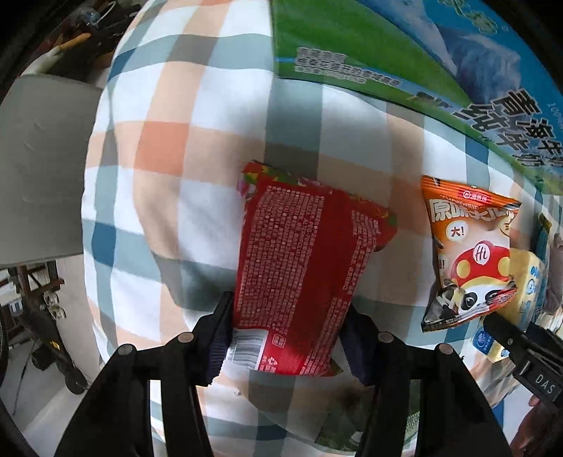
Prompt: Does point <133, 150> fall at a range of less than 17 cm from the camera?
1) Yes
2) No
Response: 1)

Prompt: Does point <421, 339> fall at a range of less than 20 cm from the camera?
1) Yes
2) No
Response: 1)

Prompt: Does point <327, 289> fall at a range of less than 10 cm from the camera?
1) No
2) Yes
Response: 2)

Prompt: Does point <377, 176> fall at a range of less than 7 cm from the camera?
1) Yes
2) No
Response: 2)

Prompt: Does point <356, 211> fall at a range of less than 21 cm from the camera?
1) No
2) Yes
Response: 2)

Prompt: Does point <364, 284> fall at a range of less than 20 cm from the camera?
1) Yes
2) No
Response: 1)

